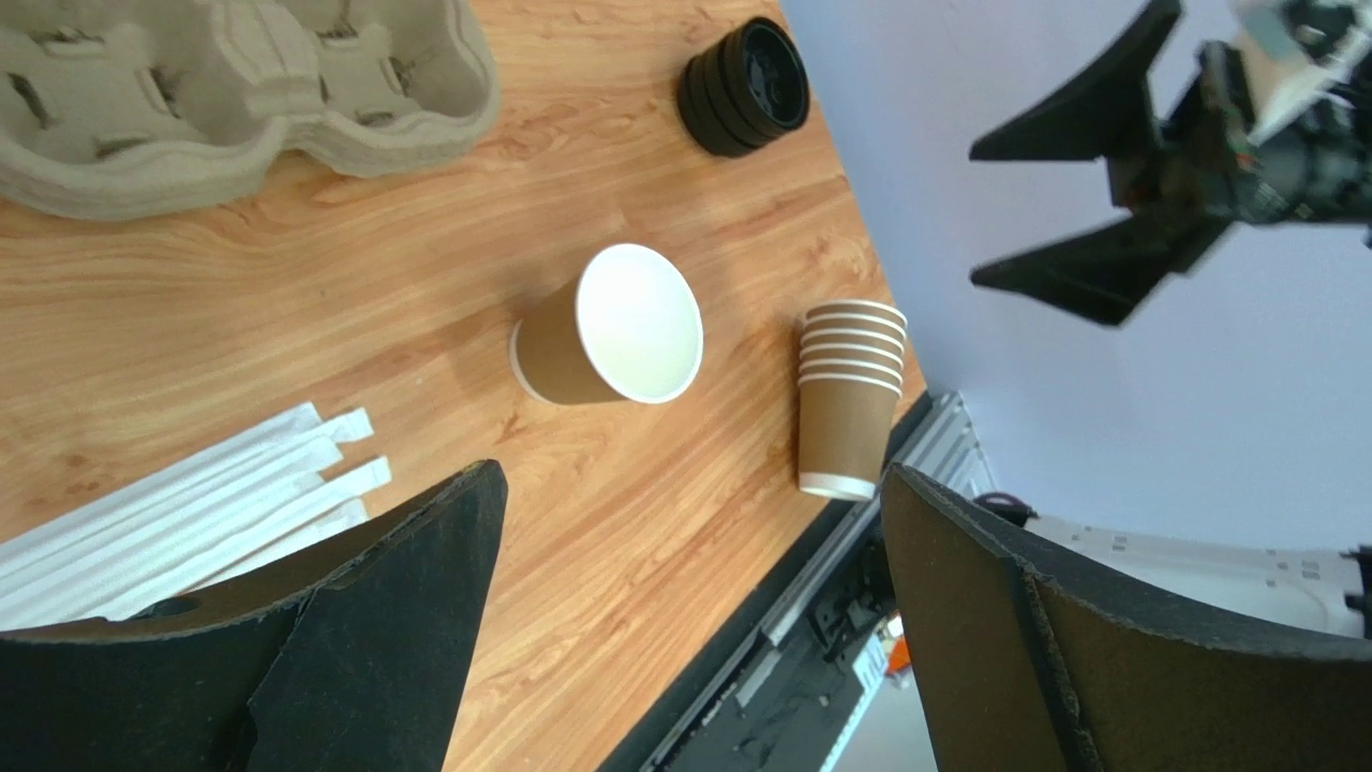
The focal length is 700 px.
From the image, the width of the tan paper cup near (612, 314) is estimated at 0.108 m.
The tan paper cup near (612, 314) lies at roughly 0.433 m from the camera.
